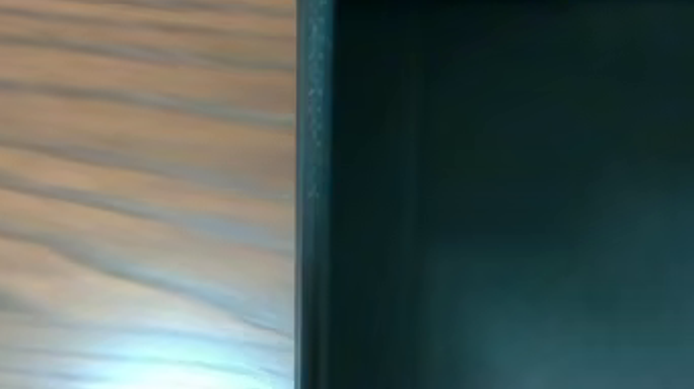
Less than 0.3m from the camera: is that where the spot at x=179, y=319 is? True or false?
True

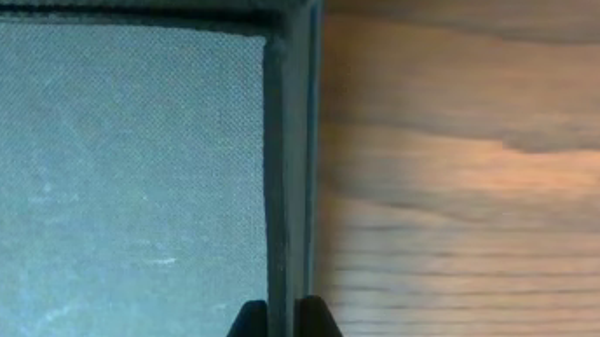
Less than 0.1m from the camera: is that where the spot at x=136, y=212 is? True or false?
False

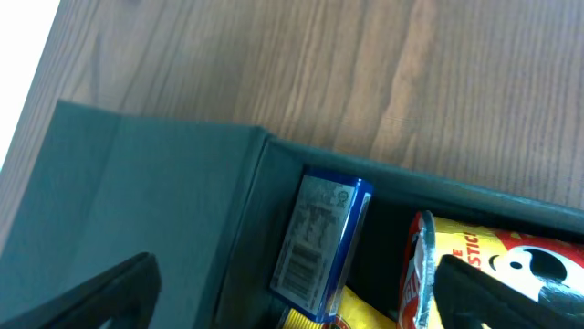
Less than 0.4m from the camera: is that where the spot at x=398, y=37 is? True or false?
True

